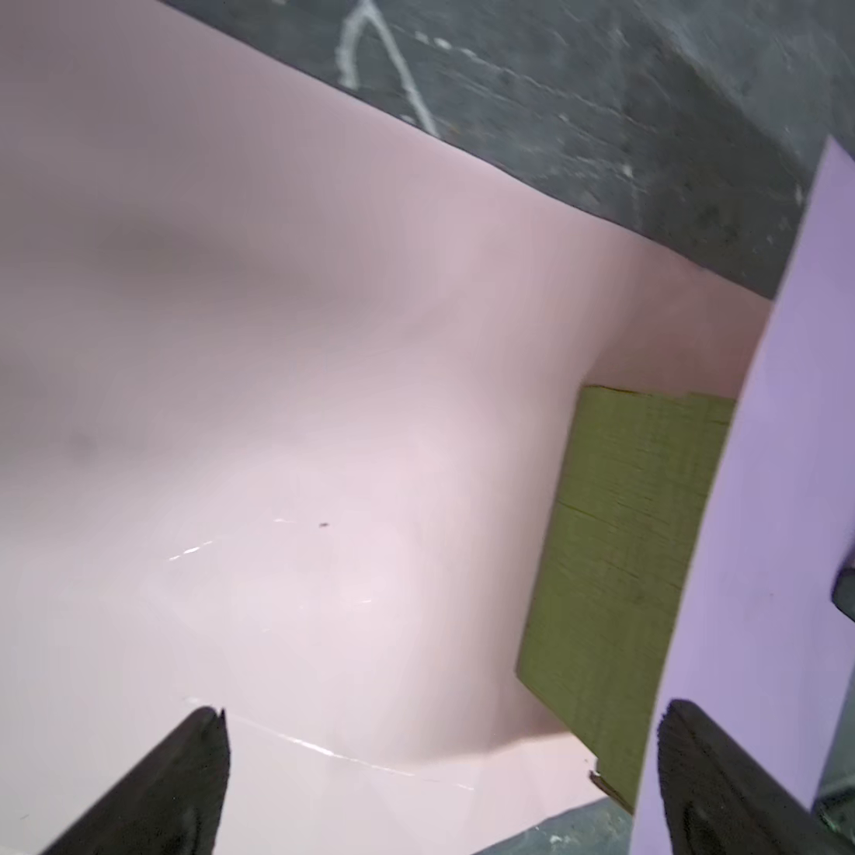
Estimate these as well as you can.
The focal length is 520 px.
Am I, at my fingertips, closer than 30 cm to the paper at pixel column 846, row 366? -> Yes
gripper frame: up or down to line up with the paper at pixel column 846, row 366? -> Up
